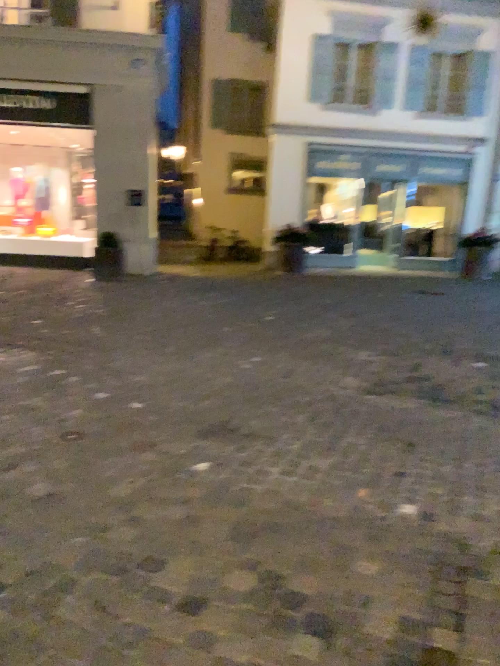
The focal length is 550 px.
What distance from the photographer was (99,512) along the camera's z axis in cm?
237

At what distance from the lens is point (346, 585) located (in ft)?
6.55

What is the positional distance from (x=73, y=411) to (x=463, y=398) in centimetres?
282

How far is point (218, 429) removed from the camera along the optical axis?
10.9 ft

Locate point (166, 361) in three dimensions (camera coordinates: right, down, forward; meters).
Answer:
(-0.69, 0.30, 4.64)

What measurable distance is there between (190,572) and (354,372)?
291 centimetres

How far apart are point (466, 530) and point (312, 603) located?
844 mm

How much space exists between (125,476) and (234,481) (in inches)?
20.9

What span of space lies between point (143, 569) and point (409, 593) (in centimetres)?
96

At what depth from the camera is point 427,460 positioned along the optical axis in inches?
120

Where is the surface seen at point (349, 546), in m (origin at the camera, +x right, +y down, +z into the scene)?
(0.40, 0.88, 2.22)

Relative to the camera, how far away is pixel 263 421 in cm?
348

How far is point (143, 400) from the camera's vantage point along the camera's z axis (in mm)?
3717

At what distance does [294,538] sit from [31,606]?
100 centimetres

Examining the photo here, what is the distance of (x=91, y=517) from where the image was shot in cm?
234

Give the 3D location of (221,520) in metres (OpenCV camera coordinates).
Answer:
(-0.12, 0.83, 2.36)

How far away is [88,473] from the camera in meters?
2.70

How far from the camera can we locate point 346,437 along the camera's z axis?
3.31 m
